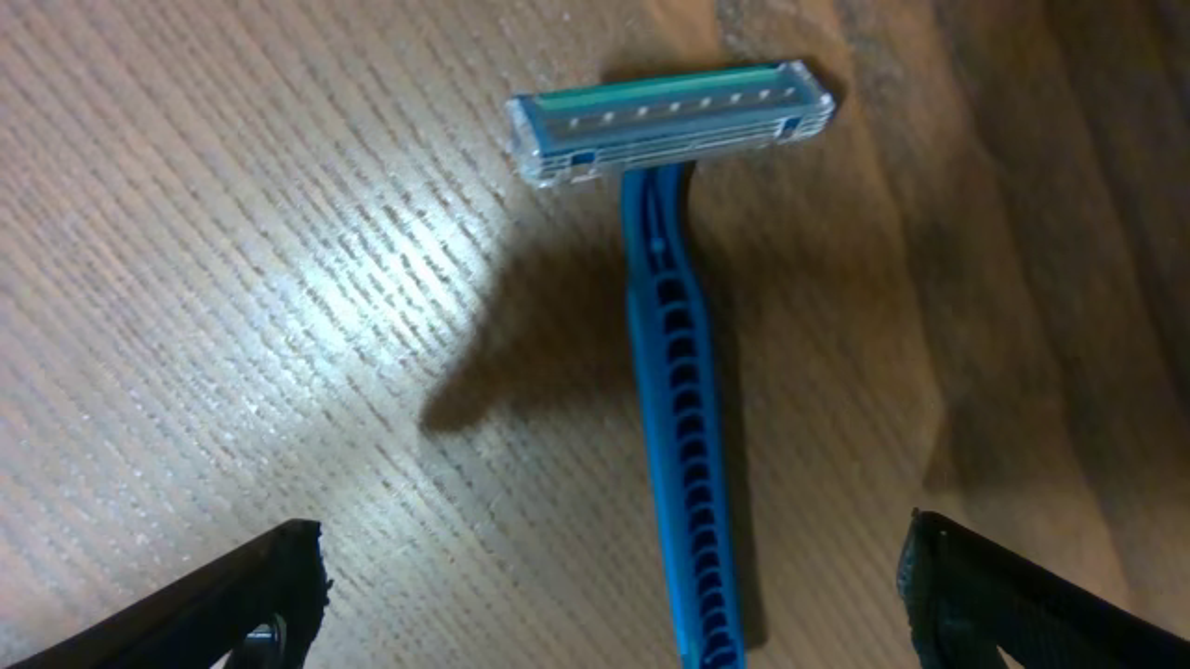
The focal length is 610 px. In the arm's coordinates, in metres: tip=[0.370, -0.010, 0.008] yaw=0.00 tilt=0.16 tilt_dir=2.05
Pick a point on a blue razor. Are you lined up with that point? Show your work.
Blue razor: at (629, 129)
Where the gripper would land: (603, 483)
Error right in the image ≈ 0.004 m
Error up in the image ≈ 0.063 m
Image right, in the arm's axes = (cos(yaw), sin(yaw)) = (cos(0.00), sin(0.00)) = (1.000, 0.000)
Image up, in the arm's axes = (-sin(yaw), cos(yaw)) = (0.000, 1.000)
Move = error right · image right + error up · image up = 0.004 · (1.000, 0.000) + 0.063 · (0.000, 1.000) = (0.004, 0.063) m
Target = tip + move = (0.370, -0.010) + (0.004, 0.063) = (0.374, 0.053) m
Distance to move = √(0.004² + 0.063²) = 0.063 m
Lined up (within 0.02 m)? 0.063 ≥ 0.02, so no
